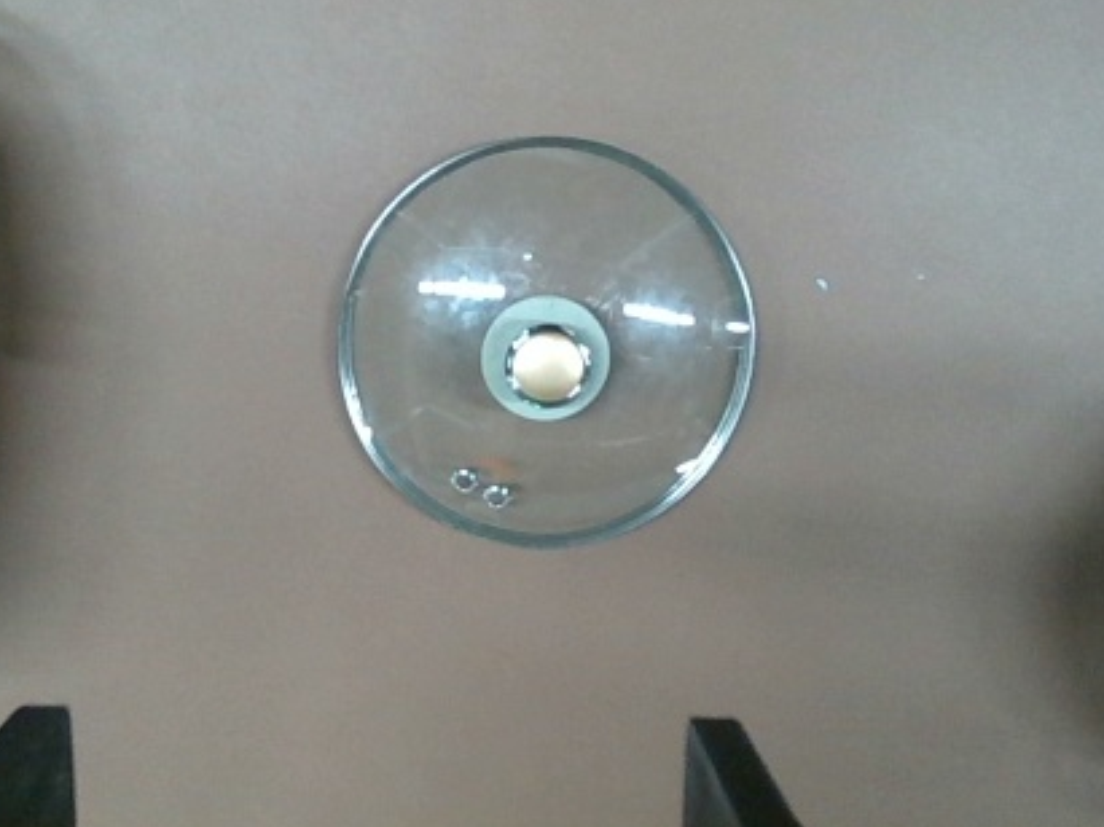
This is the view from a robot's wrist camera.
Question: Any idea how wide the lid is? Give it in inches. Digits only.
Answer: 9

